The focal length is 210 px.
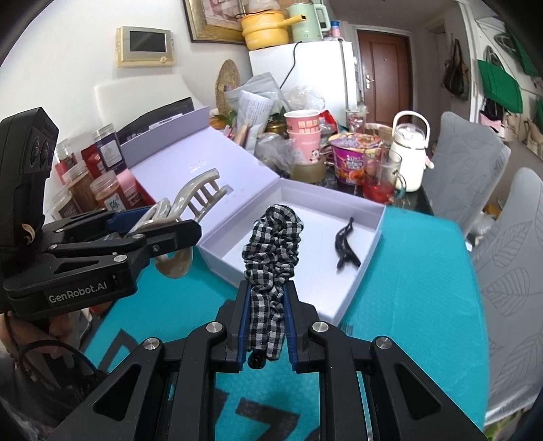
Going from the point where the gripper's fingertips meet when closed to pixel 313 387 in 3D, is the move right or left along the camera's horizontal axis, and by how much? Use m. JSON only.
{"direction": "right", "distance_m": 0.050}

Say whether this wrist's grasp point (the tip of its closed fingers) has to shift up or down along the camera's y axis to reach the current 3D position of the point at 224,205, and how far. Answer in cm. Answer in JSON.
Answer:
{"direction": "up", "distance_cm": 8.0}

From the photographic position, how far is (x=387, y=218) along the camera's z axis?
1.172ft

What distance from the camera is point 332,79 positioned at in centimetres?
74.4

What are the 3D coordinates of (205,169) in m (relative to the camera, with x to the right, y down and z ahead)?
(-0.118, -0.118, 0.377)

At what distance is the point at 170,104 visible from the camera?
0.38 metres

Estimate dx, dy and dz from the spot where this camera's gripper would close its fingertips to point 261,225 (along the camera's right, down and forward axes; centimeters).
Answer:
(-0.4, -4.0, -0.7)

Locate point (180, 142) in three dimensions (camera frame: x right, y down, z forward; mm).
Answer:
(-187, -192, 396)

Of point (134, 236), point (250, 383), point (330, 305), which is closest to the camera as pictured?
point (134, 236)

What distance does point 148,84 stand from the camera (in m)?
0.45

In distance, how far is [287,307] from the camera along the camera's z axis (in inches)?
3.48

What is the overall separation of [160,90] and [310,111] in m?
0.48

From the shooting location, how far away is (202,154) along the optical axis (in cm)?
39.5

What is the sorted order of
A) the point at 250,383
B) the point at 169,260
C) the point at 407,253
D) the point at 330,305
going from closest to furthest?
the point at 169,260, the point at 250,383, the point at 330,305, the point at 407,253

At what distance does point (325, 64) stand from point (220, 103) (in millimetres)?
554

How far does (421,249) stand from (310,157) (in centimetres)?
33.3

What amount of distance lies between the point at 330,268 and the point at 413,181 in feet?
1.07

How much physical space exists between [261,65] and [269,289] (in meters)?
1.10

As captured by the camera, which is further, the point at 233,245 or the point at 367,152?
the point at 367,152

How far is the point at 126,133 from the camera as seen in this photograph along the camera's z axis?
378 millimetres

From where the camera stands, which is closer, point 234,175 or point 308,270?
point 308,270

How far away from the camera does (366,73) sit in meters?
2.48

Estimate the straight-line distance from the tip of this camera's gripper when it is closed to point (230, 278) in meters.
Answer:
0.18

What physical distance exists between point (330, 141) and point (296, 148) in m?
0.09

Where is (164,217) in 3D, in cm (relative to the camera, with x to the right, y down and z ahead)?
(-7.3, -1.0, 13.8)

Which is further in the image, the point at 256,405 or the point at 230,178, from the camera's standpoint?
the point at 230,178

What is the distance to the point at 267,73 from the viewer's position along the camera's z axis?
481 millimetres
